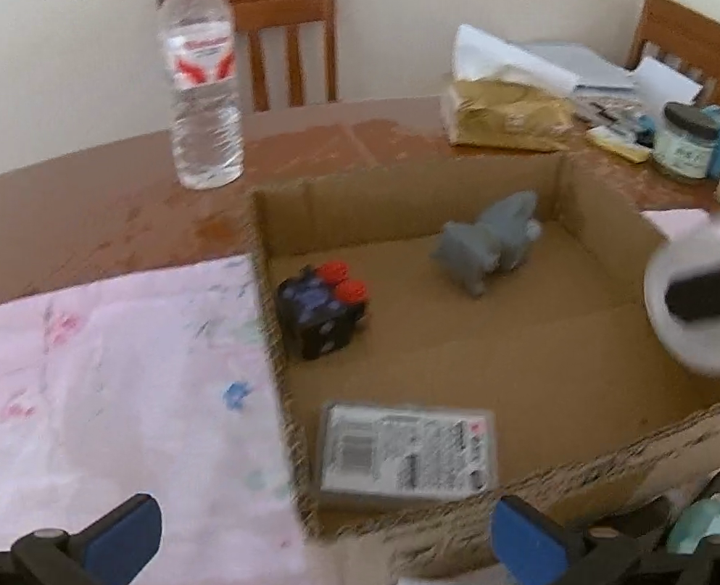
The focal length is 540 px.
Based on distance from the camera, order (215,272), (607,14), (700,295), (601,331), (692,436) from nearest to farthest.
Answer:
(700,295), (692,436), (601,331), (215,272), (607,14)

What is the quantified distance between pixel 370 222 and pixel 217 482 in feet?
0.690

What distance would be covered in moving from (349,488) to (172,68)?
1.203 feet

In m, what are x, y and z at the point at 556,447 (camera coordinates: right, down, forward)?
(0.104, 0.078, 0.261)

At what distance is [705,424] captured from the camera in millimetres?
195

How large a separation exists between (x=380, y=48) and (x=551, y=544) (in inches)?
51.98

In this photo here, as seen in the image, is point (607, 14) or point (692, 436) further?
point (607, 14)

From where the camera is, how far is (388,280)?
36.5cm

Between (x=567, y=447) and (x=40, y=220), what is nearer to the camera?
(x=567, y=447)

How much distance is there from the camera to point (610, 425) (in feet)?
0.887

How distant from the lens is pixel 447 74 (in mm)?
1338

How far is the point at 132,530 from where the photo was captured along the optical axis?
0.357 feet

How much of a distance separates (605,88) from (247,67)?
809 mm

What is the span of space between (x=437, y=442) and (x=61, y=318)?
27.4cm

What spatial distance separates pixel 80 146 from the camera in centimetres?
114.9

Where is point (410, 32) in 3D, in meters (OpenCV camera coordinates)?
(0.130, -0.653, 1.238)

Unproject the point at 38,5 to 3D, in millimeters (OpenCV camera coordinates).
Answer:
(-682, -669, 914)

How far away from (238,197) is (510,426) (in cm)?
31.8

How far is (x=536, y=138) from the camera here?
1.778 feet

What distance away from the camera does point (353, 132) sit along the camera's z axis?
57.8cm

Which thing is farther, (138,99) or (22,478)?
(138,99)

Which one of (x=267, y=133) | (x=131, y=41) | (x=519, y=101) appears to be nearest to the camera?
(x=519, y=101)

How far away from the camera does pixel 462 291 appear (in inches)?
14.00
